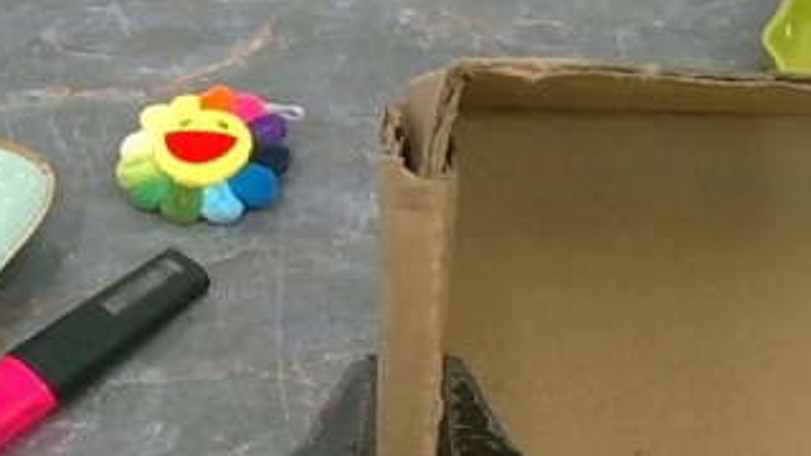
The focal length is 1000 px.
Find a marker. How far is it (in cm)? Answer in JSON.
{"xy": [36, 378], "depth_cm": 32.6}
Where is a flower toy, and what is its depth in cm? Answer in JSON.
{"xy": [204, 158], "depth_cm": 40.5}
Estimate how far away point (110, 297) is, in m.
0.35
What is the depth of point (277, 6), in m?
0.52
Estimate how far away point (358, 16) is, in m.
0.51
